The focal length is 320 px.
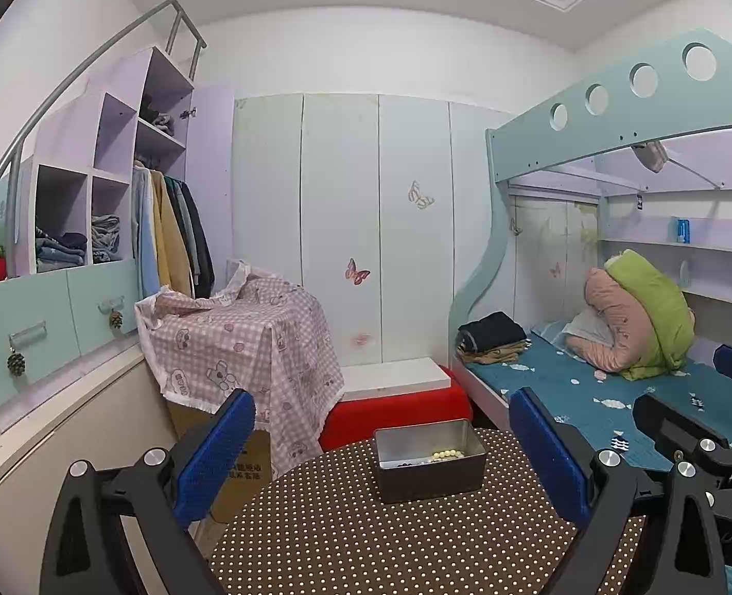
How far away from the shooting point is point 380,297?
1669 mm

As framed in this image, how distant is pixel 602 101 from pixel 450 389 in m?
1.430

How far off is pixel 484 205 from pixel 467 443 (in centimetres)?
150.9

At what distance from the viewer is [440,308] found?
5.639ft

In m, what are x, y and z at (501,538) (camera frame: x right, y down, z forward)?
(0.155, 0.286, 0.272)

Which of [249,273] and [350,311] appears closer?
[249,273]

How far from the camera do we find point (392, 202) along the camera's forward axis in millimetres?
1595

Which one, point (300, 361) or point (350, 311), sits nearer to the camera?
point (300, 361)

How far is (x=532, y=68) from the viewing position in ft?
5.065

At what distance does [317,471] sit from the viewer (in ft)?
1.448

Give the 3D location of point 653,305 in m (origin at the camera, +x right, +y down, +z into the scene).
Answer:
(1.322, 0.033, 1.025)

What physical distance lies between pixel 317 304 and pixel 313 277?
0.644 ft

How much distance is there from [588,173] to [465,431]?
151.5cm

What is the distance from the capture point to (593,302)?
1365mm

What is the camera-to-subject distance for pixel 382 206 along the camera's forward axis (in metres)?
1.593

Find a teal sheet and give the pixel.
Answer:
[614,395]

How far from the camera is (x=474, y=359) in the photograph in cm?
150.8

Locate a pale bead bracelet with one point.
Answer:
(445,454)

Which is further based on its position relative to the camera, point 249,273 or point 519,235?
point 519,235
